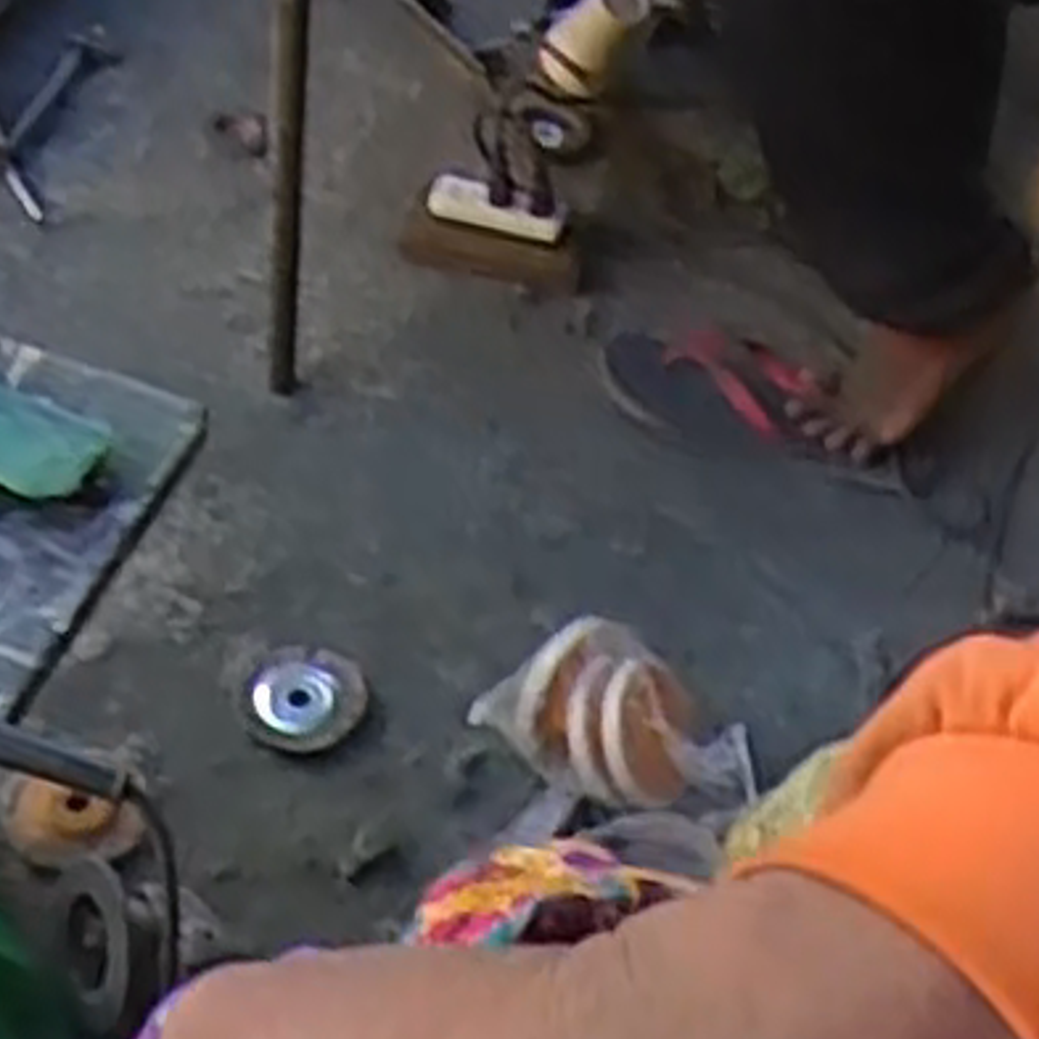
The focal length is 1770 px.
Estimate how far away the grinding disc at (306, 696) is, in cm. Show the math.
Endpoints: (243, 702), (370, 702)
Actual span ≈ 8.2 cm
Apparent span = 370 - 243 = 127 px
Depth = focal length × actual span / apparent span = 1770 × 8.2 / 127 = 114.3 cm
